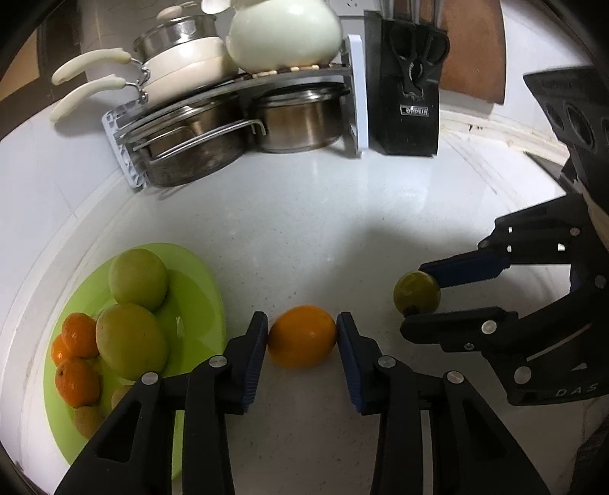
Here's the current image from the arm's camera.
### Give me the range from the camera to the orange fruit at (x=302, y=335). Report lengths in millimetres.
Around 106mm.

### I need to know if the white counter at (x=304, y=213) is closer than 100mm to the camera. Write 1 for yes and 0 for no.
0

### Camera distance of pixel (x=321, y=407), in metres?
It's about 0.11m away.

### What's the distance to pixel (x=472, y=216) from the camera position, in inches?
Its depth is about 8in.

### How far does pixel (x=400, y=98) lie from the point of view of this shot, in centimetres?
About 23cm from the camera.

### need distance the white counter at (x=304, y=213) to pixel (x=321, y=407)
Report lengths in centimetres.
My estimate is 17cm.

